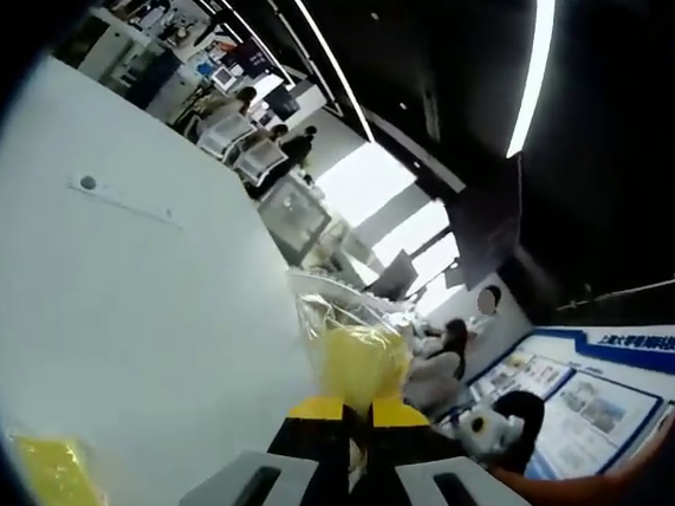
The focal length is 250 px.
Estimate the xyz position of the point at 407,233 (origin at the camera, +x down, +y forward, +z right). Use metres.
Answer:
(-0.367, 4.450, 1.268)

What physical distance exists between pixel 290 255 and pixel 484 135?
8.434 feet

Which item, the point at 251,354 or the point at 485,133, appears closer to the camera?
the point at 251,354

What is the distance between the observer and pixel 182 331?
300mm

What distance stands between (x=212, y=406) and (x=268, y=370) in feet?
0.517

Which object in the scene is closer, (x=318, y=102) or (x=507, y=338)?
(x=507, y=338)

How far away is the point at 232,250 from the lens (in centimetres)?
59.1

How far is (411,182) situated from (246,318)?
4.777m

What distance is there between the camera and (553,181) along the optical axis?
1686 millimetres

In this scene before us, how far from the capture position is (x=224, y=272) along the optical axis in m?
0.498

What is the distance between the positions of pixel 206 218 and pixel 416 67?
3.058 m

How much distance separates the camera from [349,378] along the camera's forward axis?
10.8 cm

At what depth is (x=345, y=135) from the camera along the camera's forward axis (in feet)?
17.521

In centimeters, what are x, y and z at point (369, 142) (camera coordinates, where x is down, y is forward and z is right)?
(-245.6, 512.4, 65.7)

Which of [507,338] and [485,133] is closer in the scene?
[485,133]

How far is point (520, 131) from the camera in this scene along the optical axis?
129.9 centimetres

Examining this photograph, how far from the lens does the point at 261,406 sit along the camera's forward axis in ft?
1.062

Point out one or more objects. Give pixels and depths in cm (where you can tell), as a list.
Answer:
- white table (145, 302): 27.1 cm
- clear plastic bag (352, 361)
- poster wall (583, 396)
